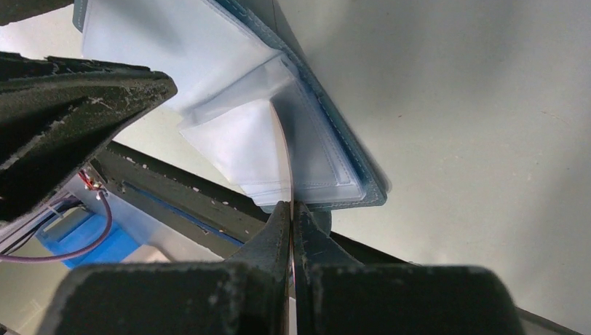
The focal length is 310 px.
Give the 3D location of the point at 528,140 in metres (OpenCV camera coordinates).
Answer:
(0.072, -0.008, 0.095)

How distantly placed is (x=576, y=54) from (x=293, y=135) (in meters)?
0.099

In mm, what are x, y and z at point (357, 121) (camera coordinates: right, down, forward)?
(25, -19, 128)

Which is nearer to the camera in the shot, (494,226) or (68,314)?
(68,314)

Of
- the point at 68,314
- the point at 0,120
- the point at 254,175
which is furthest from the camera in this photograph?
the point at 254,175

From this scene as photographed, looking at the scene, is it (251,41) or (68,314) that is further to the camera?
(251,41)

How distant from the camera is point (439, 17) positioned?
0.087m

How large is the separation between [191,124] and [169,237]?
12.39 inches

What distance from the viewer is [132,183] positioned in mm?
376

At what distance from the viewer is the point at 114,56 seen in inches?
7.14

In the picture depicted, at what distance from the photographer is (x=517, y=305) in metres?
0.147

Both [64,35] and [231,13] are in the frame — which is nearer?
[231,13]

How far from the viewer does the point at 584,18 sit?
7.2 centimetres

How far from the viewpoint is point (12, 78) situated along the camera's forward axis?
0.086 metres

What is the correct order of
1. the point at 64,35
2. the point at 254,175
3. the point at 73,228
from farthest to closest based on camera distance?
the point at 73,228 → the point at 64,35 → the point at 254,175

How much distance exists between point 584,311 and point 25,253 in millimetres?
944

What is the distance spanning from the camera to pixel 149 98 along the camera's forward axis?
127 mm

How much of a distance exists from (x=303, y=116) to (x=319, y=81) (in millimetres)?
18

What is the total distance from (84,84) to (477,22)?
11.9 centimetres

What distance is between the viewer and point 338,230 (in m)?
0.190

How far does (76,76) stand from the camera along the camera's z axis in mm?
99

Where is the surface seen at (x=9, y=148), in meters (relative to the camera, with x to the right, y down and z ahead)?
(-0.092, -0.006, 0.099)

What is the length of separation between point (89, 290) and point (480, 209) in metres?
0.130
